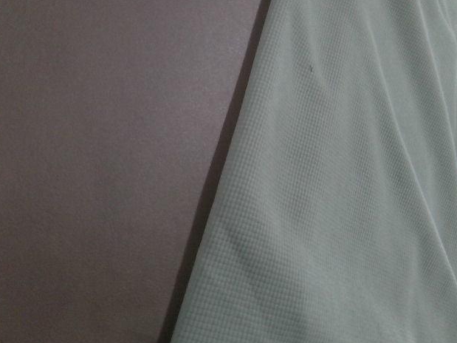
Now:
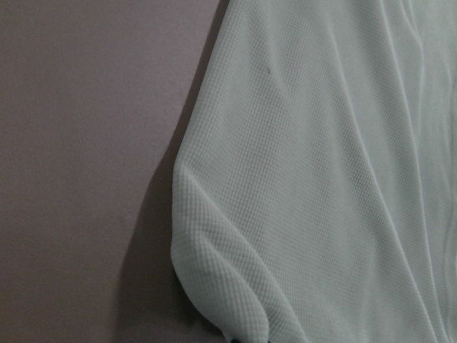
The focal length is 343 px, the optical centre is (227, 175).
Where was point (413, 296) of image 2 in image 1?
[456, 295]
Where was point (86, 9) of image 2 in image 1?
[139, 9]
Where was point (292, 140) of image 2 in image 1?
[336, 137]
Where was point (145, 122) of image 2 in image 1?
[197, 121]
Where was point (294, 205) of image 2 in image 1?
[339, 204]
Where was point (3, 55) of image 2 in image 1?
[63, 57]
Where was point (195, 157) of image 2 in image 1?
[245, 156]
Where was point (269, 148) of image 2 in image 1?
[314, 147]
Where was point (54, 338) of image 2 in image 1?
[117, 341]
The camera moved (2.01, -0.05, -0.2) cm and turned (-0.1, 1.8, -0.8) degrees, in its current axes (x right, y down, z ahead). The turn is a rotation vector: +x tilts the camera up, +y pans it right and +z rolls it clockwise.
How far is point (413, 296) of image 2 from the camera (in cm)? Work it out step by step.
In image 1: (456, 295)
Lens distortion: small
With the camera's turn undone = (456, 295) rotated by (0.1, -1.8, 0.8) degrees = (439, 295)
Disparity in x = 439 - 413 = 26 px
Pixels from centre = 439 - 227 = 212 px
Depth = (focal length × move right - pixels from centre × move ahead) / disparity = (343 × 2.01 - 212 × (-0.2)) / 26 = (689.43 - (-42.4)) / 26 = 731.83 / 26 = 28.1 cm
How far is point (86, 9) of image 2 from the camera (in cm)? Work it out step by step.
In image 1: (139, 9)
Lens distortion: small
With the camera's turn undone = (139, 9) rotated by (0.1, -1.8, 0.8) degrees = (130, 6)
Disparity in x = 130 - 86 = 44 px
Pixels from centre = 130 - 227 = -97 px
Depth = (focal length × move right - pixels from centre × move ahead) / disparity = (343 × 2.01 - (-97) × (-0.2)) / 44 = (689.43 - 19.4) / 44 = 670.03 / 44 = 15.2 cm
